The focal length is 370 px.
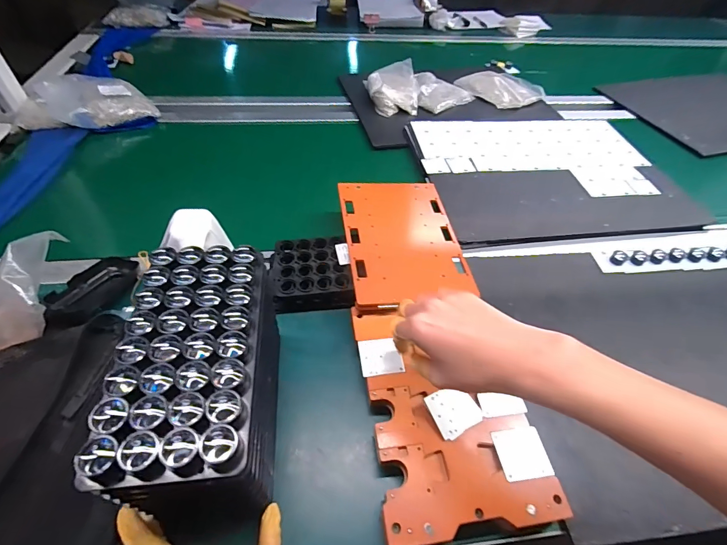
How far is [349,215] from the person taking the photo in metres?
0.540

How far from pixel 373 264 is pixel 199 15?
46.19 inches

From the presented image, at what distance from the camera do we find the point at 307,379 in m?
0.445

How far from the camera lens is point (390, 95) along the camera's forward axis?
827 millimetres

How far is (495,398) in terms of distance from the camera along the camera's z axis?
0.399 metres

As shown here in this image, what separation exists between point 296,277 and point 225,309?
0.634 ft

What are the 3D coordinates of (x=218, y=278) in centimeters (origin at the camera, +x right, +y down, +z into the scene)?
(-12.5, 0.6, 31.6)

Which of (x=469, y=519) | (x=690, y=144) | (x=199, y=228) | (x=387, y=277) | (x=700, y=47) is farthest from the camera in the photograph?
(x=700, y=47)

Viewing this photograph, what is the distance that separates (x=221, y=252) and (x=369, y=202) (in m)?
0.281

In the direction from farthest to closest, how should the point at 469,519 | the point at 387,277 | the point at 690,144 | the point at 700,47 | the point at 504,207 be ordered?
the point at 700,47 > the point at 690,144 > the point at 504,207 > the point at 387,277 > the point at 469,519

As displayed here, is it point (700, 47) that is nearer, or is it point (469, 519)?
point (469, 519)

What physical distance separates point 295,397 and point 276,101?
75.5 centimetres

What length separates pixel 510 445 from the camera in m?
0.365

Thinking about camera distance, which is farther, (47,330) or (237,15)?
(237,15)

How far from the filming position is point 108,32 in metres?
1.074

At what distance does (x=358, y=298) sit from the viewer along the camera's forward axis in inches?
17.68

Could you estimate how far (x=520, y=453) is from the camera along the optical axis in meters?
0.362

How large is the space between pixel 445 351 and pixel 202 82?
1429mm

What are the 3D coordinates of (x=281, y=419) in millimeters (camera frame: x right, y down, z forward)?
(-90, 162, 404)

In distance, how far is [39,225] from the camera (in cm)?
80.4

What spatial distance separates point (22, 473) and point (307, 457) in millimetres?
257

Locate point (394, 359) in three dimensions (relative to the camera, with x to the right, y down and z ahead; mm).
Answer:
(36, 100, 420)

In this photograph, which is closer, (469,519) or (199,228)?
(469,519)
